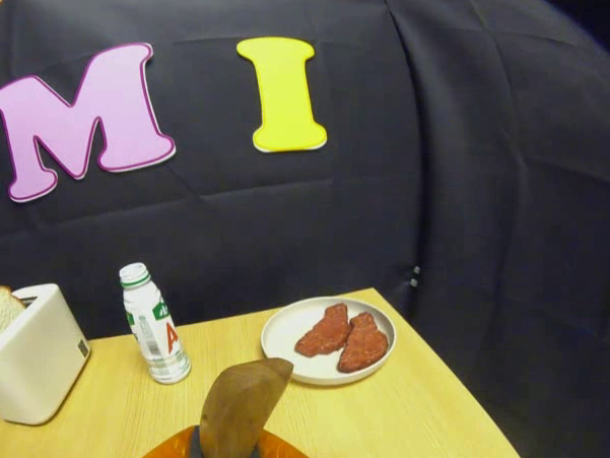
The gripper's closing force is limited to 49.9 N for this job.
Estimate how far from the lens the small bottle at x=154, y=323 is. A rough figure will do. 37 centimetres
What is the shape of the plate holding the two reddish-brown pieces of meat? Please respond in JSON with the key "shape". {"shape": "round"}
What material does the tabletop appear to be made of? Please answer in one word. Wood
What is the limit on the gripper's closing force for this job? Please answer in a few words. 49.9 N
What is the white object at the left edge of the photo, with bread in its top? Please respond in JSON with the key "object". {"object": "toaster"}
